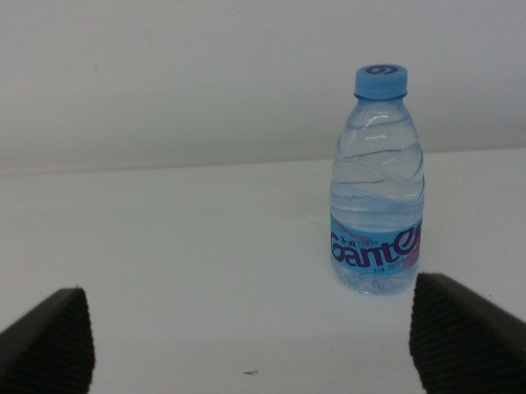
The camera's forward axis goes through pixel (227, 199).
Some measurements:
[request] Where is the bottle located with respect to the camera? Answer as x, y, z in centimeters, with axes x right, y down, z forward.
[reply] (10.0, -0.8, 32.8)
